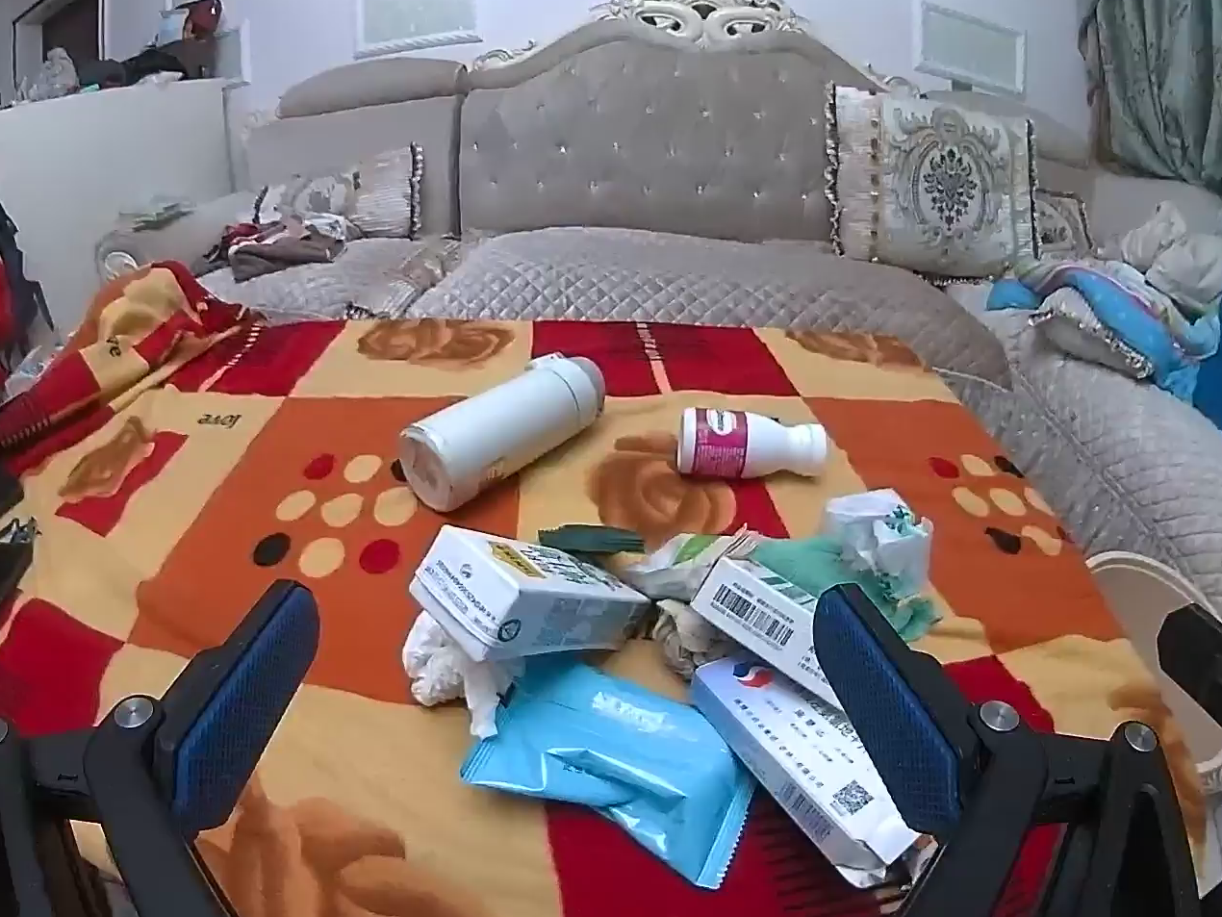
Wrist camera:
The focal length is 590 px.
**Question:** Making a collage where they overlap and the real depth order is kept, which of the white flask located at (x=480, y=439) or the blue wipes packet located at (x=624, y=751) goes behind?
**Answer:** the white flask

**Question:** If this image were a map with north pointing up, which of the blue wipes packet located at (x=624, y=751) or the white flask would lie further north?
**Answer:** the white flask

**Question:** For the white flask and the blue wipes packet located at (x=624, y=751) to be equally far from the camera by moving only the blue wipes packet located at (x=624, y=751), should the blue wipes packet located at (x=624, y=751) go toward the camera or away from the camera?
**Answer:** away from the camera

